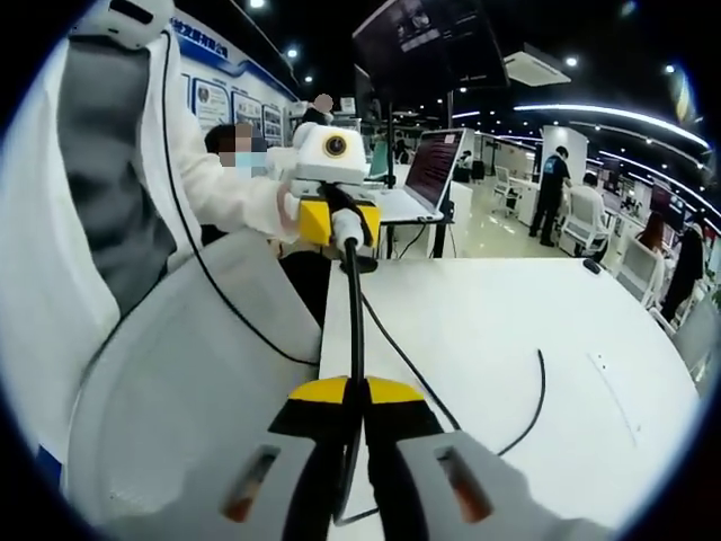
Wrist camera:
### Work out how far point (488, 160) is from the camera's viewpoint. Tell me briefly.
The distance between the lens and point (488, 160) is 4.9 metres.

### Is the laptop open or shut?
The laptop is open.

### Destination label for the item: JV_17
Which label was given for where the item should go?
JV_17

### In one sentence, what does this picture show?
A wide-angle view of a busy office, with a gripper in the foreground over a white table and a person in a white jacket at the left holding another yellow and white device.

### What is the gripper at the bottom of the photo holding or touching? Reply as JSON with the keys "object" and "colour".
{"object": "cable", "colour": "black"}

